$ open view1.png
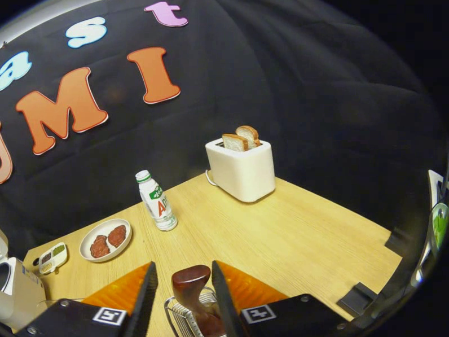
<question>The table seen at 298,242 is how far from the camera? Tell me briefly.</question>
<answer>Somewhere near 33.0 cm.</answer>
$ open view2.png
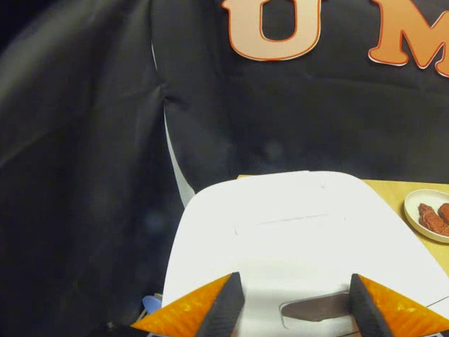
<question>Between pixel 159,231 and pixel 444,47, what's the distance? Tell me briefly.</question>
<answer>~122.0 cm</answer>
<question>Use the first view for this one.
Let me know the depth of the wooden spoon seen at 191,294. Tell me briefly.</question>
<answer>11.2 cm.</answer>
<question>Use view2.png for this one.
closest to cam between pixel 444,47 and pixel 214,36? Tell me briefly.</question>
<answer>It's pixel 444,47.</answer>
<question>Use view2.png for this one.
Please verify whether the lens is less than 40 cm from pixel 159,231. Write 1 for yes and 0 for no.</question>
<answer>0</answer>
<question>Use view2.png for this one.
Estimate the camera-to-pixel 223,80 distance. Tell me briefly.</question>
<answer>About 71.3 cm.</answer>
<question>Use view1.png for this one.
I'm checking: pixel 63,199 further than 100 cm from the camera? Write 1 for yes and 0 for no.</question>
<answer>0</answer>
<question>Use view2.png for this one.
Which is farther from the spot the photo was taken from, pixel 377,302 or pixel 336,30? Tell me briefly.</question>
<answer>Pixel 336,30 is further away.</answer>
